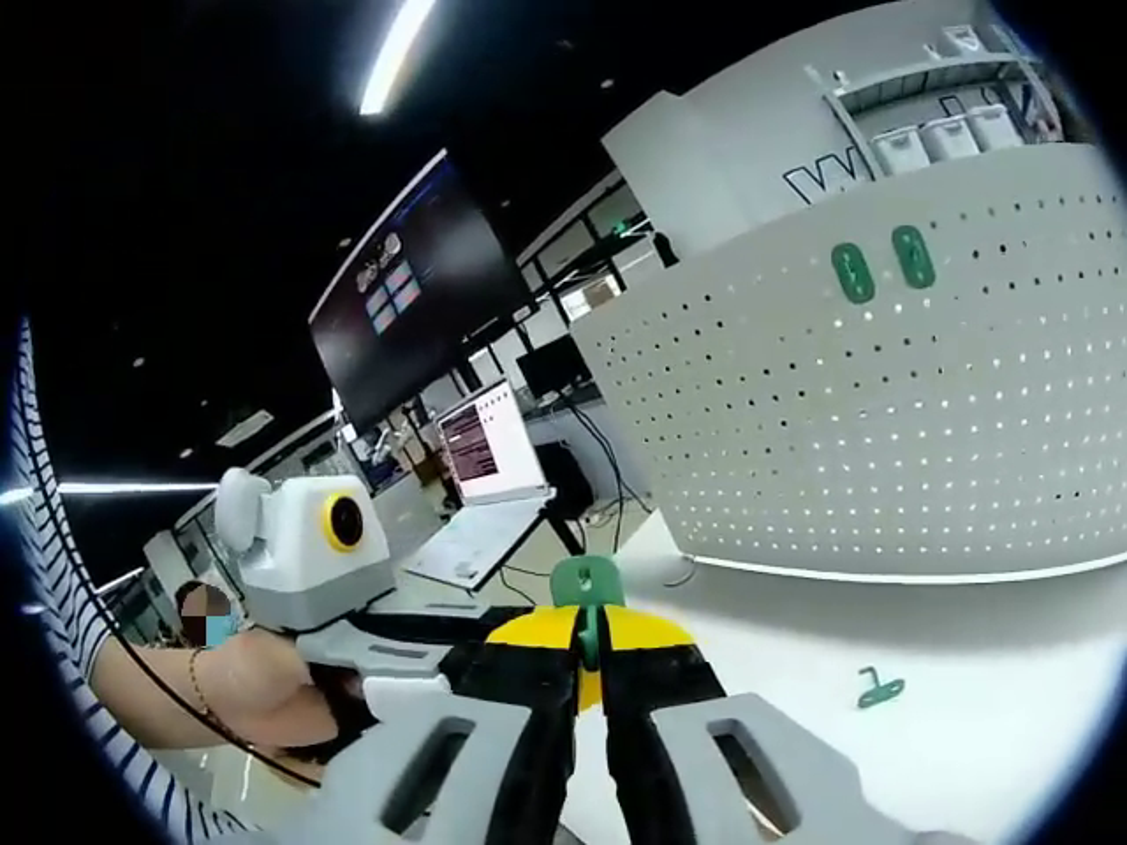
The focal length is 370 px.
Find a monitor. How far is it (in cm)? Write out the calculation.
Position in the image: (553, 368)
Endpoints: (542, 348), (563, 388)
Span in the image = √((563 - 542)² + (388 - 348)²) = 45 px
Real span ≈ 36.6 cm
Depth = focal length · real span / span in the image = 370 · 36.6 / 45 = 300.9 cm
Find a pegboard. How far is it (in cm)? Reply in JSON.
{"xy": [761, 448], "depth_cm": 33.8}
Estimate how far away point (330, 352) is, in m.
0.749
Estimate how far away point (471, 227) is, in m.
0.510
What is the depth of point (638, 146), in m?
2.223
